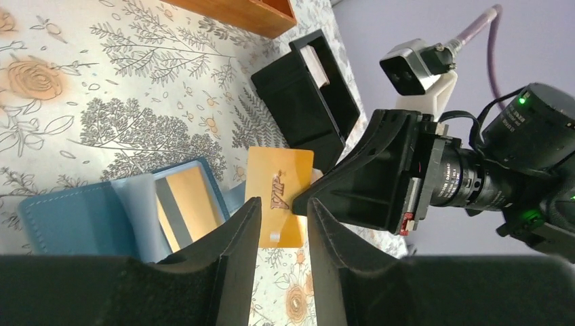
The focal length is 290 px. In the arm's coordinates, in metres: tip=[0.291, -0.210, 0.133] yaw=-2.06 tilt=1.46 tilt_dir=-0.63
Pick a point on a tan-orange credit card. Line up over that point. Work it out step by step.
Tan-orange credit card: at (280, 166)
Going straight down, the gripper lands at: (162, 238)
Offset right in the picture ≈ 0.048 m
Offset up in the picture ≈ 0.058 m
Picture right, in the arm's axes = (cos(yaw), sin(yaw)) = (cos(-2.06), sin(-2.06)) = (-0.470, -0.883)
Picture up, in the arm's axes = (-sin(yaw), cos(yaw)) = (0.883, -0.470)
Move = offset right × picture right + offset up × picture up = 0.048 × (-0.470, -0.883) + 0.058 × (0.883, -0.470) = (0.029, -0.070) m
Target = tip + move = (0.291, -0.210) + (0.029, -0.070) = (0.320, -0.280) m
Length of the move = √(0.029² + (-0.070)²) = 0.076 m
Lined up to begin with (within 0.02 m)? 0.076 ≥ 0.02, so no
